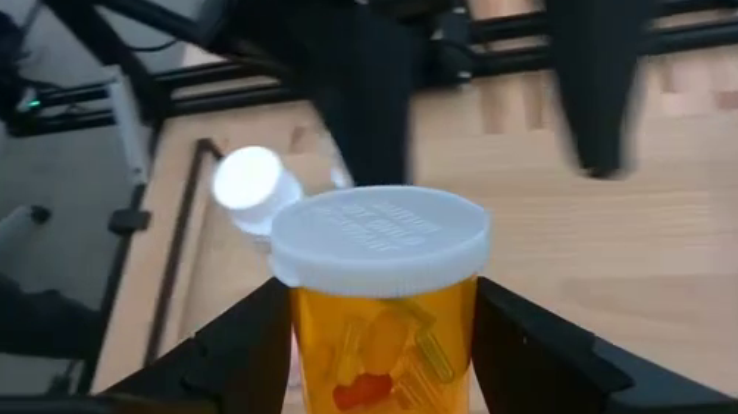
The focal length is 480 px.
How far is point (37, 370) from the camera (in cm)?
146.5
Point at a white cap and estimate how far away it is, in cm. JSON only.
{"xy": [377, 241], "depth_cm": 8.9}
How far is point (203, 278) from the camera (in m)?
0.369
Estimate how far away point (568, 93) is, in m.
0.086
